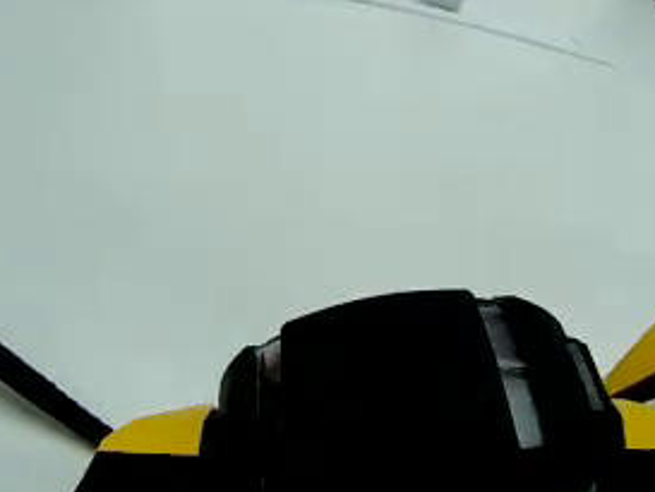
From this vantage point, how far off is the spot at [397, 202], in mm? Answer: ~239 millimetres
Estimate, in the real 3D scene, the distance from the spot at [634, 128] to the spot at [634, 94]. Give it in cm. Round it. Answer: ~9 centimetres
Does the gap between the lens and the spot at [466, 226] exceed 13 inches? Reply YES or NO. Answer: NO
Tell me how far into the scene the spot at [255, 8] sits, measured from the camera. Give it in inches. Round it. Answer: ~14 inches
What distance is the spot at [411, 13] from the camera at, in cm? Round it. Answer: ~41 centimetres
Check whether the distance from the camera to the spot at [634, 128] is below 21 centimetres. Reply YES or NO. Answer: NO
